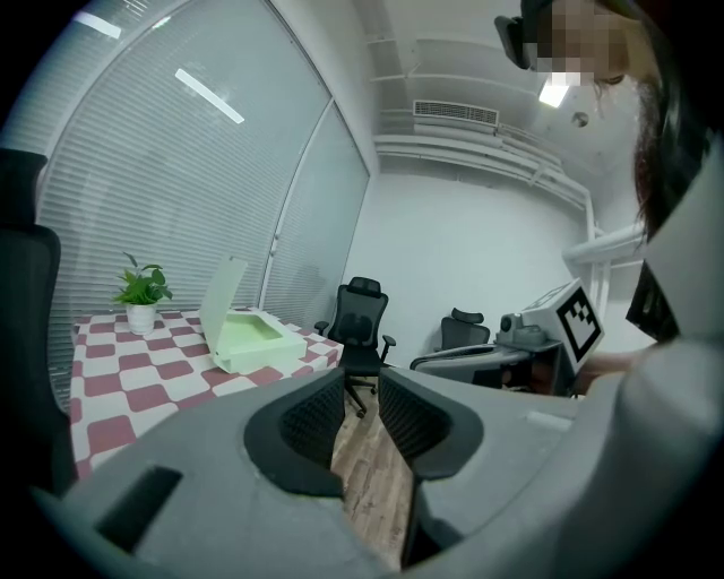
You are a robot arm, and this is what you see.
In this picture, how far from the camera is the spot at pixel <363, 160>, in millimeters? 1707 mm
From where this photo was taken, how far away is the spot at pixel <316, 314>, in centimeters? 165.4 cm
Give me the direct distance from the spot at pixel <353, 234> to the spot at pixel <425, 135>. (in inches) 60.5 in
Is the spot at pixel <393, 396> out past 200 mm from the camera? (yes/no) no
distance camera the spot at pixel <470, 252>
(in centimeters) 184.6 cm
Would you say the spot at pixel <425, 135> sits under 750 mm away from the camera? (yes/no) no
